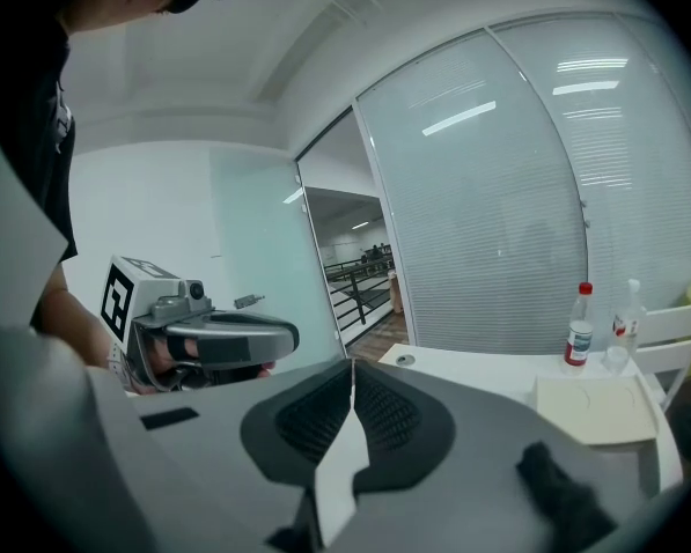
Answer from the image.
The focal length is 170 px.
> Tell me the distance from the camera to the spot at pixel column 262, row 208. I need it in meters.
1.45 m
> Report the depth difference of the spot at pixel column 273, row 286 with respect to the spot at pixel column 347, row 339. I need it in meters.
-0.75 m
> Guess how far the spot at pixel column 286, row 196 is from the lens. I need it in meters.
1.63 m
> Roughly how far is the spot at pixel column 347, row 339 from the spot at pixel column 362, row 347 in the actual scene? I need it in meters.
0.22 m
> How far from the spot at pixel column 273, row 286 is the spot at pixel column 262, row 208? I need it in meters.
0.71 m
